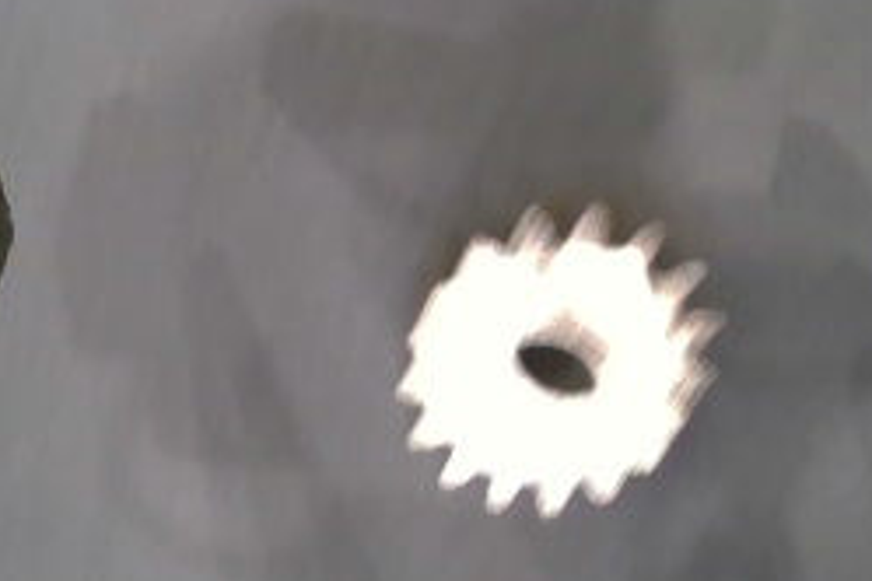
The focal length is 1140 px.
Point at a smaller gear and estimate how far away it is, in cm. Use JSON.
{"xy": [555, 379], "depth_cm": 16.9}
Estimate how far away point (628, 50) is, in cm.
17.2
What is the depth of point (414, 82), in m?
0.176
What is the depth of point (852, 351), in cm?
18.7
